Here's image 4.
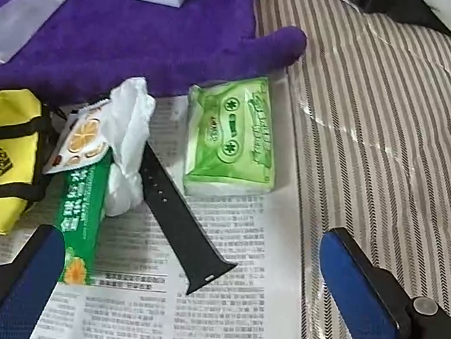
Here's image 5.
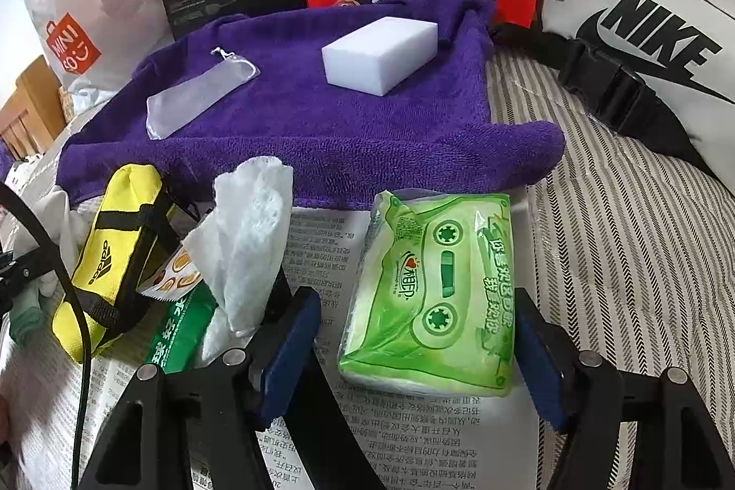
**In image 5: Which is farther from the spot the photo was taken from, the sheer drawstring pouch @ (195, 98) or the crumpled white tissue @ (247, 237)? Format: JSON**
{"value": "sheer drawstring pouch"}

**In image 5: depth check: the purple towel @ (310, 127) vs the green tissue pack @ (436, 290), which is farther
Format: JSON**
{"value": "purple towel"}

